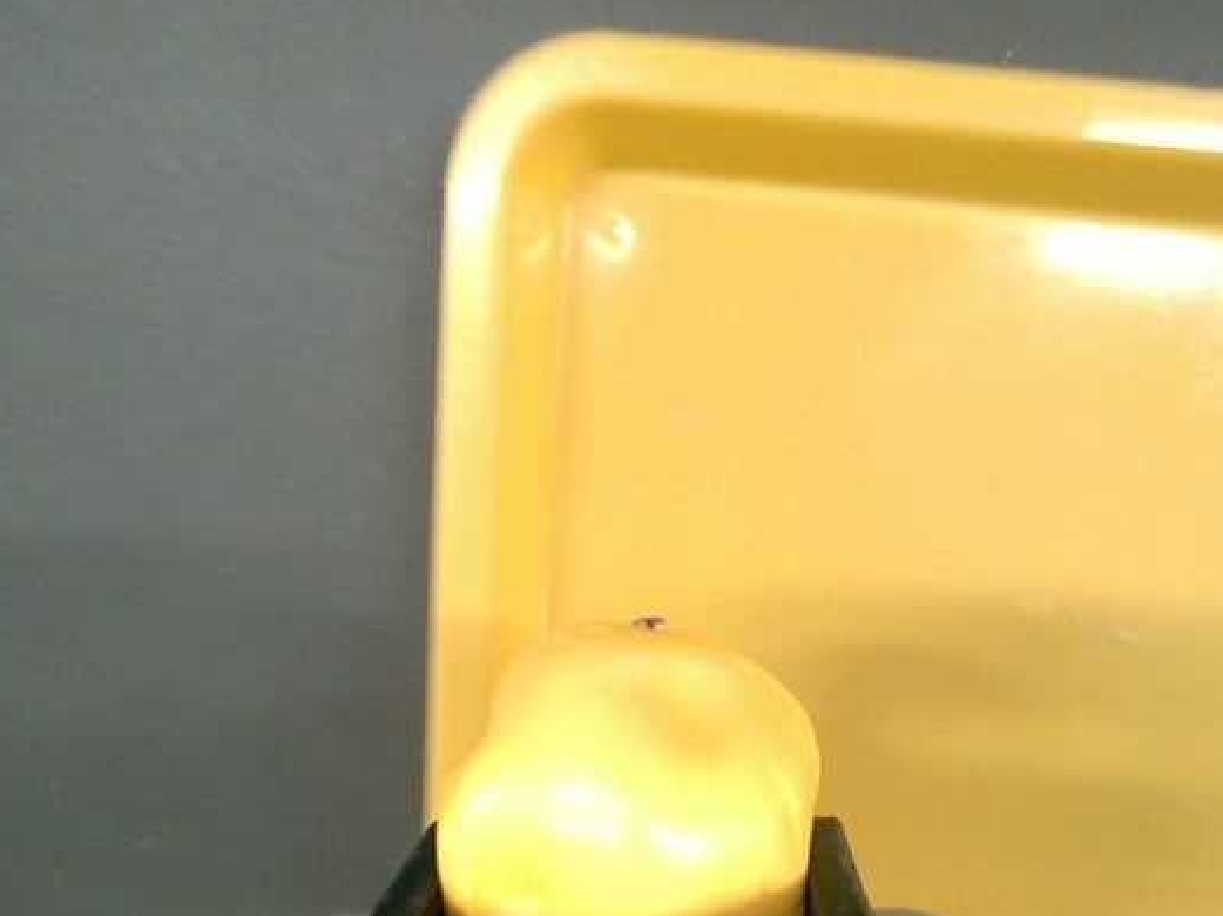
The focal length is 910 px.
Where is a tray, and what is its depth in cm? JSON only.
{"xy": [987, 398], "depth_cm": 24.8}
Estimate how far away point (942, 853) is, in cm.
27.2
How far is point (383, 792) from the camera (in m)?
0.271
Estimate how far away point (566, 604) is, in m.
0.256
